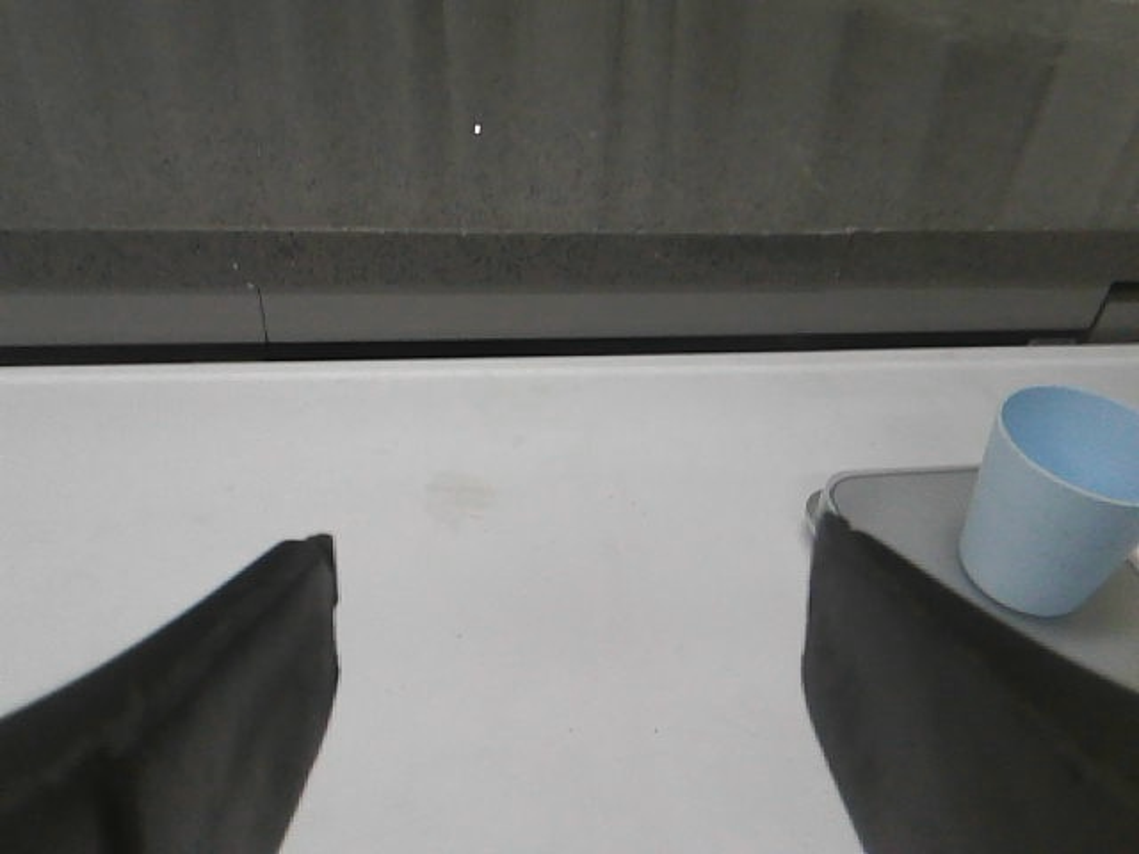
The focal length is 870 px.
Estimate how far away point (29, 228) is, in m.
0.49
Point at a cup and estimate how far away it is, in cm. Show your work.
Position in the image: (1050, 529)
Endpoints: (1026, 613), (1092, 393)
Size in the image = √((1092 − 1026)² + (613 − 393)²) = 230 px
True size ≈ 10.0 cm
Distance = focal length × true size ÷ size in the image = 870 × 10.0 ÷ 230 = 37.8 cm
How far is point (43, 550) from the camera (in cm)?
43.4
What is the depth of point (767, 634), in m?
0.42
